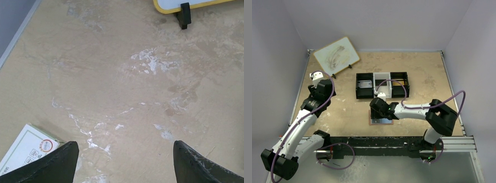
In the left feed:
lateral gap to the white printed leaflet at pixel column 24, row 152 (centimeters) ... left 14.4
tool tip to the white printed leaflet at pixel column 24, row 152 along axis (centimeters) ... 7.2
